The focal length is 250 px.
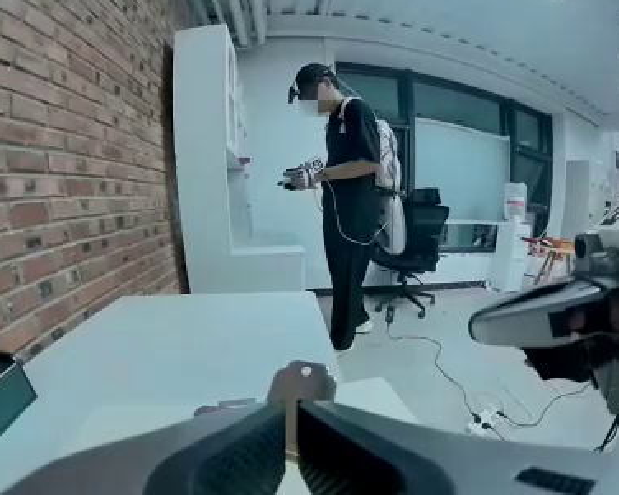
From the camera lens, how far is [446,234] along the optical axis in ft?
9.817

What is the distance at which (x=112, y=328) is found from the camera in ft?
1.485

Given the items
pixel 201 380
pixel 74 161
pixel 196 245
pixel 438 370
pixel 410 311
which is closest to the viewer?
pixel 201 380

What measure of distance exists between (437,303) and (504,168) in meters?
2.267

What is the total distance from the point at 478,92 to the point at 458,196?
5.084ft

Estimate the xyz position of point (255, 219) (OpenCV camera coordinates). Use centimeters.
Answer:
(-53.6, -29.0, 248.1)

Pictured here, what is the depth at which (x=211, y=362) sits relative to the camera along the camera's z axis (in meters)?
0.366

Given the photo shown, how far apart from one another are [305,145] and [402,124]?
4.128 feet

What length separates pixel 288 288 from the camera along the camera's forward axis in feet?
4.045

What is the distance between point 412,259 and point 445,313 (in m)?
0.613

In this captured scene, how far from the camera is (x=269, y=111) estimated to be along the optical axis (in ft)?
7.750

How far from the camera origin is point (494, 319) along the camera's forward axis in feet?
0.539

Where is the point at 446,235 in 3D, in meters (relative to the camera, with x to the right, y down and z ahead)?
(1.741, -0.179, 2.995)

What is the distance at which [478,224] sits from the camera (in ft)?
9.936

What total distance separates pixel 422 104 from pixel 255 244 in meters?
2.816

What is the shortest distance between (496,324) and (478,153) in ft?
12.172

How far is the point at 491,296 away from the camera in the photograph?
2531mm

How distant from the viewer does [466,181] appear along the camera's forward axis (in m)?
2.960

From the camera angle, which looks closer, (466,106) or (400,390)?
(400,390)

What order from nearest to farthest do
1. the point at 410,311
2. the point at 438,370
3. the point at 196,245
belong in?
the point at 196,245 < the point at 438,370 < the point at 410,311

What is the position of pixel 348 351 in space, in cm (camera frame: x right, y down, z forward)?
(28.0, 71.9, 163.2)

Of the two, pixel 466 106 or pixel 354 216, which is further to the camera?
pixel 466 106
